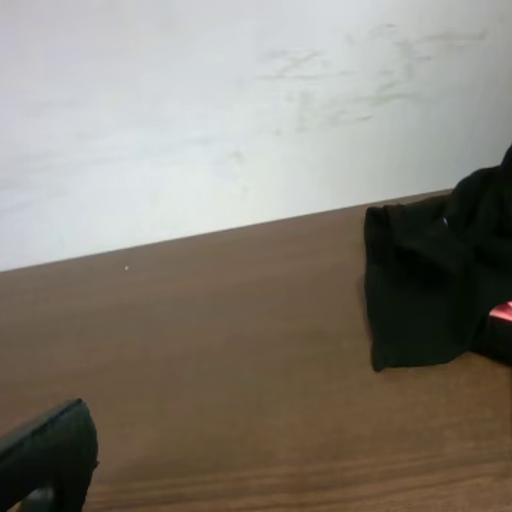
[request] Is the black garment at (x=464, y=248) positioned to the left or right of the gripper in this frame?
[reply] right
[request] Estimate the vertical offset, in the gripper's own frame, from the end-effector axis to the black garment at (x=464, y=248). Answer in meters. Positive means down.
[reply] 0.069
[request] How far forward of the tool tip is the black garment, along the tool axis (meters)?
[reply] 0.248
